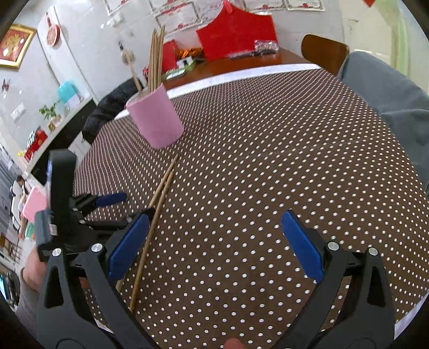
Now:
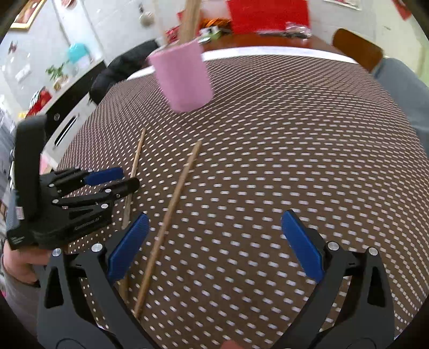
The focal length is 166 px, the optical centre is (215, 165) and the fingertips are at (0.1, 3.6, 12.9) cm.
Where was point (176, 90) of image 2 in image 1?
[151, 132]
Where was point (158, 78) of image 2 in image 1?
[136, 123]
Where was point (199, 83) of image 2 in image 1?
[170, 123]
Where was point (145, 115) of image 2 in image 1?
[131, 153]
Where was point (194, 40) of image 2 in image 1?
[160, 85]
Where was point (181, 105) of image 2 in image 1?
[157, 143]
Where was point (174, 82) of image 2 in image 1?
[148, 126]
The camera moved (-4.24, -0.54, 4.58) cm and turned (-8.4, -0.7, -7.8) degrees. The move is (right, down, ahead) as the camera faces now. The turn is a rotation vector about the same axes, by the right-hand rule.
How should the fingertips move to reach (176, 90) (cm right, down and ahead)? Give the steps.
Match in image 1: (151, 132)
Lens distortion: too large to triangulate
Estimated depth ~ 22.8 cm
Right of the camera ~ -5.8 cm
Down from the camera ~ -11.2 cm
From the fingertips = (right, down, depth) - fingertips = (-5.8, -11.2, 22.8) - (0.1, 3.6, 12.9) = (-5.9, -14.8, 9.9) cm
Between the fingers? no
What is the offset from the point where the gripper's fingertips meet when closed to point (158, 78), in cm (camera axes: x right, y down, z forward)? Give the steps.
Match in image 1: (136, 123)
Lens distortion: too large to triangulate
Estimated depth ~ 21.9 cm
Right of the camera ~ -8.7 cm
Down from the camera ~ -13.3 cm
From the fingertips = (right, down, depth) - fingertips = (-8.7, -13.3, 21.9) - (0.1, 3.6, 12.9) = (-8.8, -16.9, 9.0) cm
Between the fingers? no
